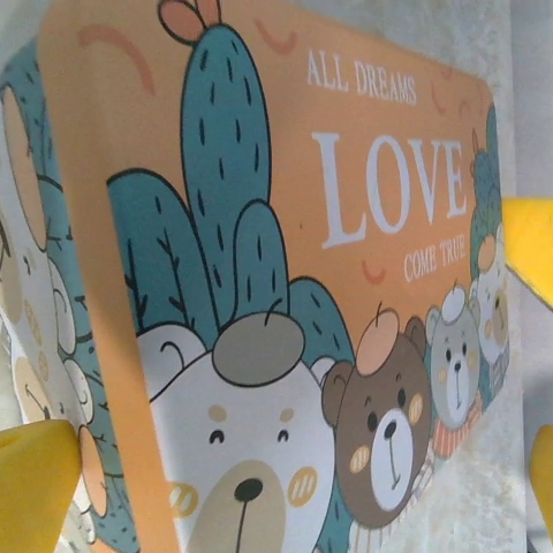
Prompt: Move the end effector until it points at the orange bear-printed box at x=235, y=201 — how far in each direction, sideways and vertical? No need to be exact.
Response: The offset is 1 centimeter to the left and 5 centimeters up.

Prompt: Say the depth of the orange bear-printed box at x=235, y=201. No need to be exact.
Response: Looks like 8 centimeters.

